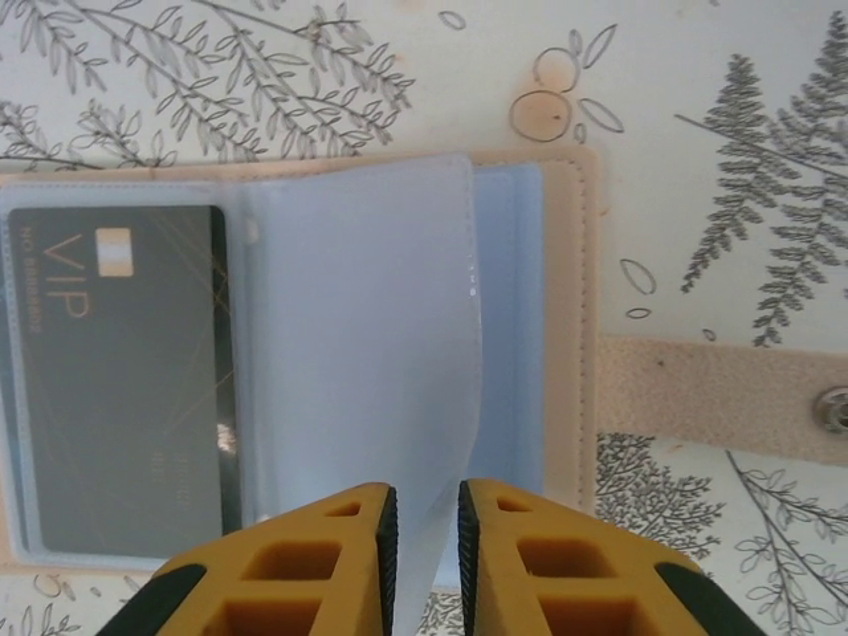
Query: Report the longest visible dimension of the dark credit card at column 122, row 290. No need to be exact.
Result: around 90 millimetres
